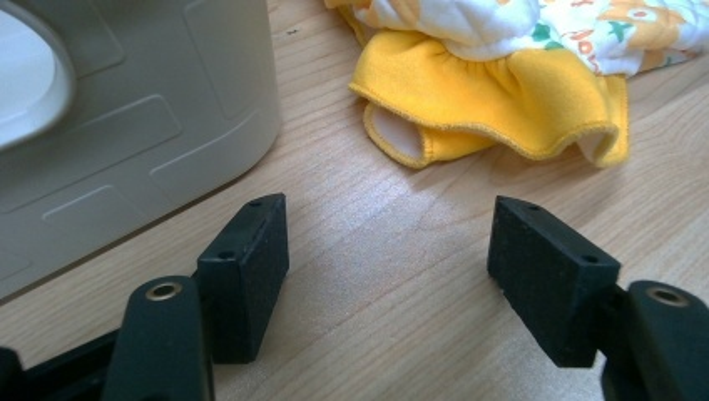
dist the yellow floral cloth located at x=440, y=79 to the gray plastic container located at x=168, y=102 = 8 cm
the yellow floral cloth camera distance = 12 cm
